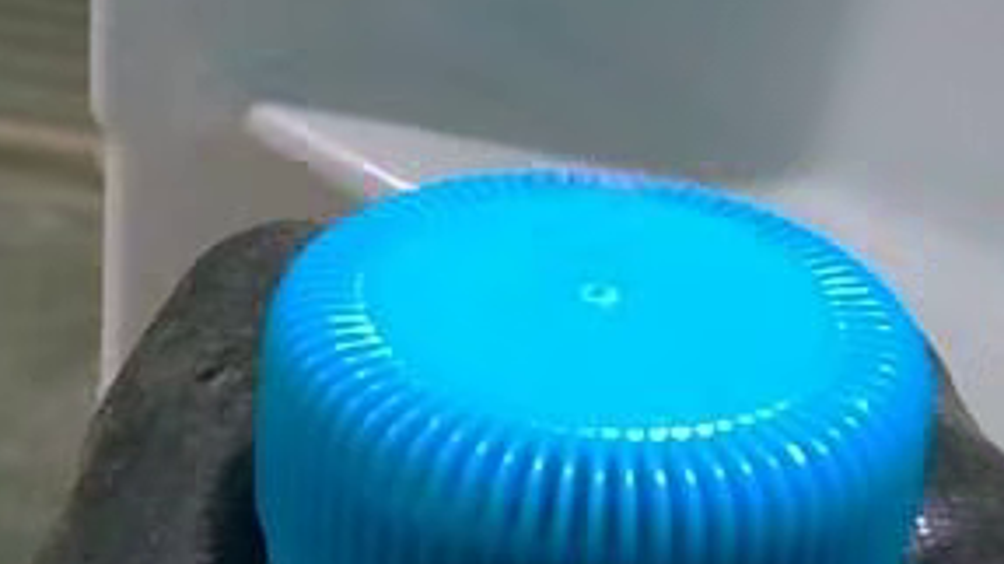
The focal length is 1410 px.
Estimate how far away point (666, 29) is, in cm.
29.0
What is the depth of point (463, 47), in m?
0.311
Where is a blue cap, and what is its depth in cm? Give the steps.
Position in the image: (596, 425)
Edges: (255, 441), (911, 523)
Span in pixels = √((911 − 255)² + (523 − 441)²) = 661 px
Physical span ≈ 3.0 cm
Depth = focal length × physical span / span in pixels = 1410 × 3.0 / 661 = 6.4 cm
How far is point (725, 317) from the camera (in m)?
0.066
